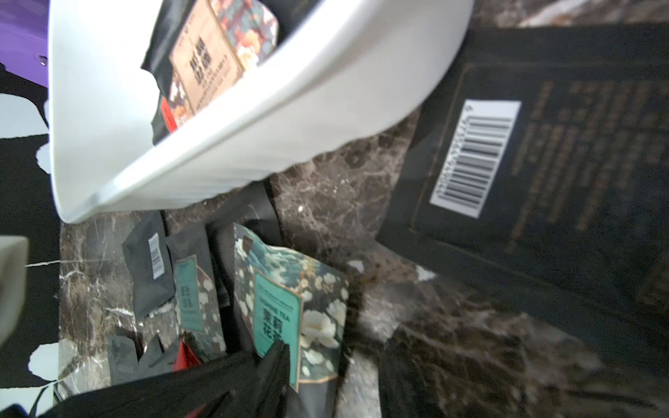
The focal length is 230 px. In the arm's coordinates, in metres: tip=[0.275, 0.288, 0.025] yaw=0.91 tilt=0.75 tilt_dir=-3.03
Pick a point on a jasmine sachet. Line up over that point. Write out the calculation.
Jasmine sachet: pixel (283, 311)
Where the gripper would land: (337, 343)
Gap right in the image ≈ -0.028 m
Gap up in the image ≈ 0.008 m
Image right, in the arm's axes = (cos(yaw), sin(yaw)) = (cos(0.91), sin(0.91)) = (0.614, 0.790)
Image up, in the arm's axes = (-sin(yaw), cos(yaw)) = (-0.790, 0.614)
Move = gap right × image right + gap up × image up = -0.028 × (0.614, 0.790) + 0.008 × (-0.790, 0.614) = (-0.024, -0.017) m
Target = tip + move = (0.275, 0.288) + (-0.024, -0.017) = (0.251, 0.271) m
Length of the move = √((-0.024)² + (-0.017)²) = 0.029 m
Already lined up (within 0.02 m)? 0.029 ≥ 0.02, so no
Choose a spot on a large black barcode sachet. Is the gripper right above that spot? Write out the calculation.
Large black barcode sachet: pixel (543, 162)
Where the gripper would land: (337, 343)
Gap right in the image ≈ 0.068 m
Gap up in the image ≈ 0.064 m
Image right, in the arm's axes = (cos(yaw), sin(yaw)) = (cos(0.91), sin(0.91)) = (0.614, 0.790)
Image up, in the arm's axes = (-sin(yaw), cos(yaw)) = (-0.790, 0.614)
Move = gap right × image right + gap up × image up = 0.068 × (0.614, 0.790) + 0.064 × (-0.790, 0.614) = (-0.009, 0.093) m
Target = tip + move = (0.275, 0.288) + (-0.009, 0.093) = (0.266, 0.381) m
Length of the move = √((-0.009)² + 0.093²) = 0.093 m
Lined up (within 0.02 m)? 0.093 ≥ 0.02, so no
